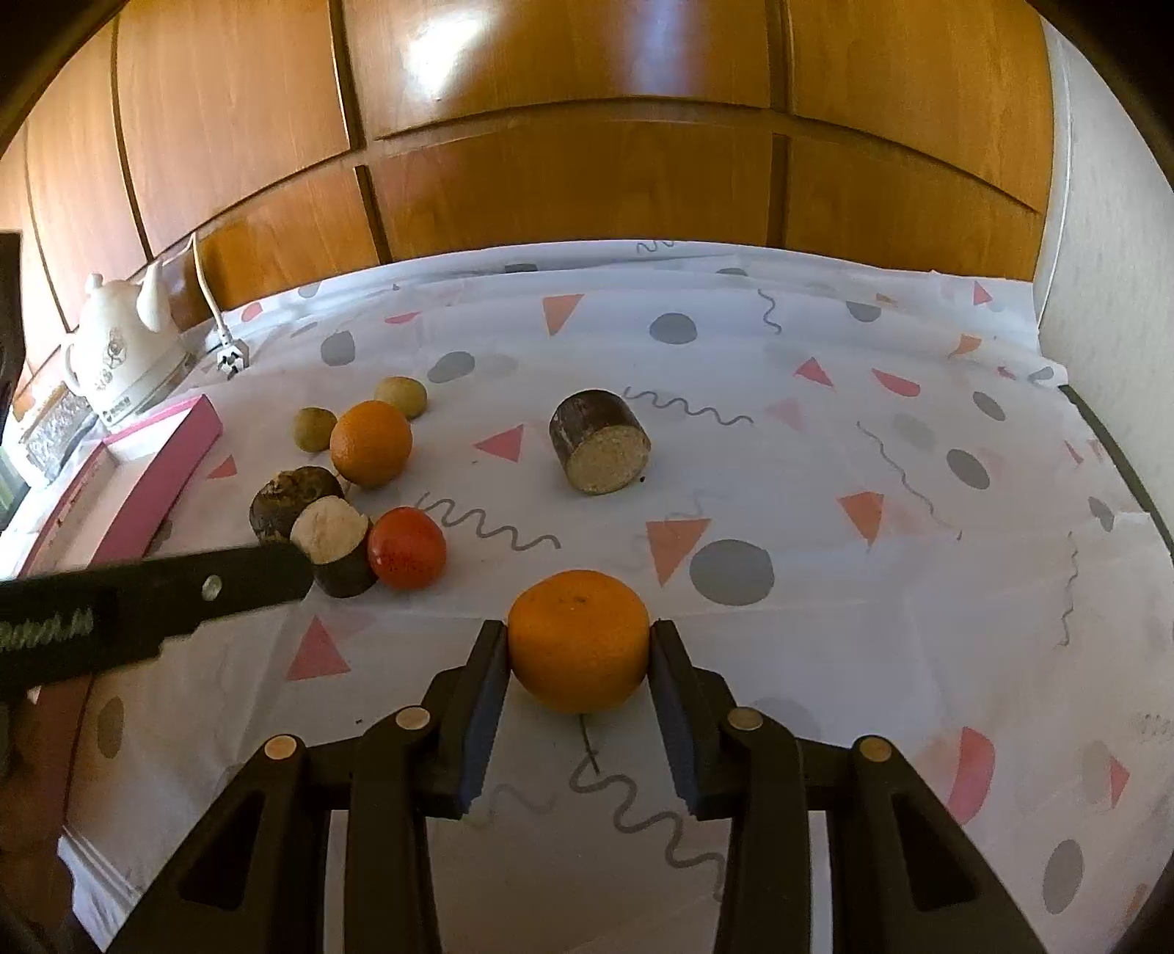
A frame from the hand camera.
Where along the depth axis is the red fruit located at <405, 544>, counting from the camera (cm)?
approximately 14.3 centimetres
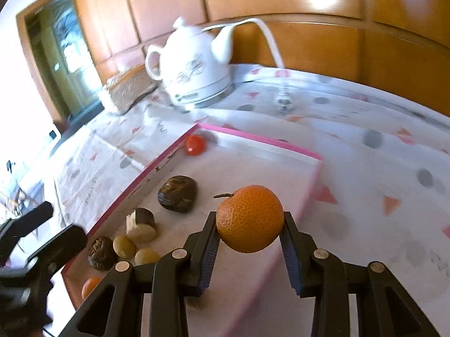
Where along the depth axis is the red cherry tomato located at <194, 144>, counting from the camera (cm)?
approximately 25.8 centimetres
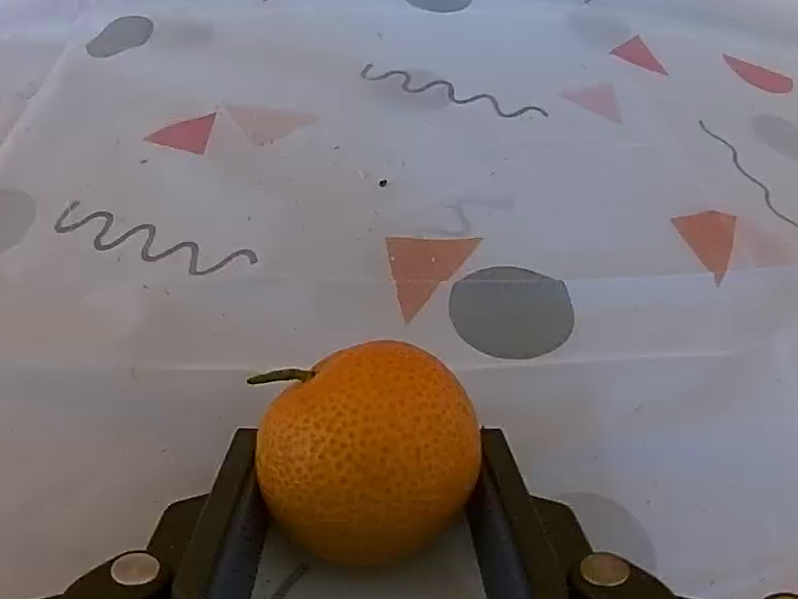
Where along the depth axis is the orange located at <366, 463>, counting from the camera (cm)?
approximately 9.2 centimetres
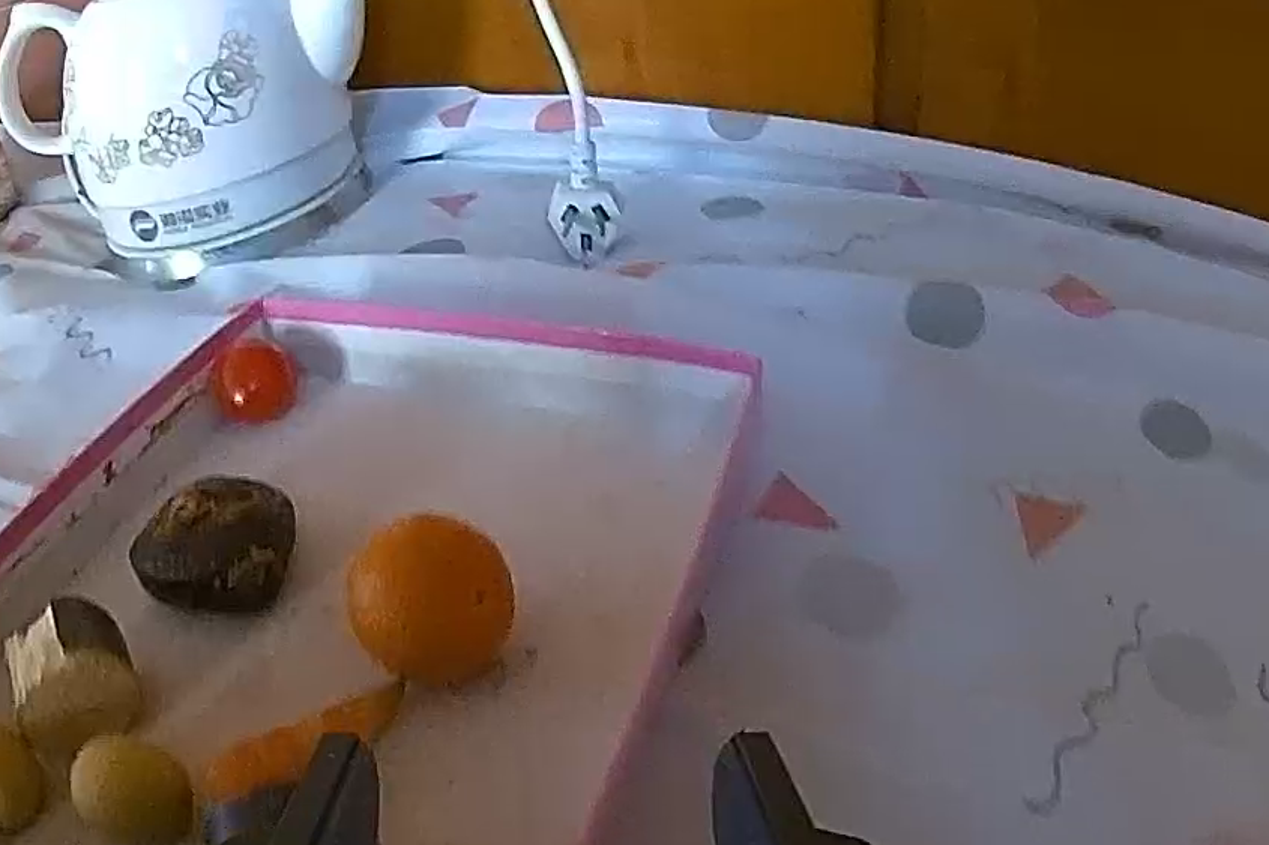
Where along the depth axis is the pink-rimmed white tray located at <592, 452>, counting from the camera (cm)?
approximately 28.0 centimetres
